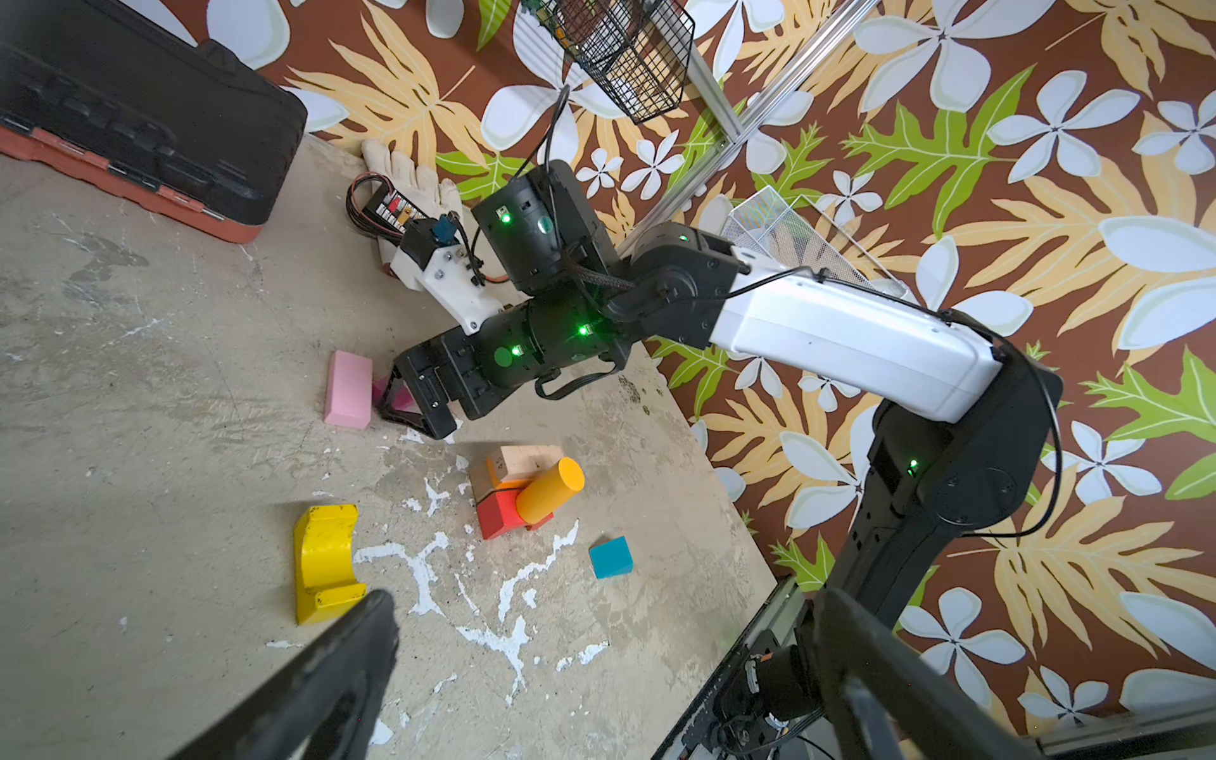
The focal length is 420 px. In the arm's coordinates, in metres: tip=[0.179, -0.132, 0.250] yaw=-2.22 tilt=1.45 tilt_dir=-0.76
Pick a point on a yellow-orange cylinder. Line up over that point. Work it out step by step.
Yellow-orange cylinder: pixel (563, 479)
Going straight down, the gripper lands: below the image
Error right in the image ≈ 0.090 m
Error up in the image ≈ 0.184 m
Image right, in the arm's axes = (cos(yaw), sin(yaw)) = (cos(-2.22), sin(-2.22)) = (-0.605, -0.797)
Image up, in the arm's axes = (-sin(yaw), cos(yaw)) = (0.797, -0.605)
Move = error right × image right + error up × image up = 0.090 × (-0.605, -0.797) + 0.184 × (0.797, -0.605) = (0.092, -0.183) m
Target = tip + move = (0.179, -0.132) + (0.092, -0.183) = (0.271, -0.315) m
Distance to move = √(0.092² + (-0.183)²) = 0.205 m
Lined up already (within 0.02 m)? 0.205 ≥ 0.02, so no
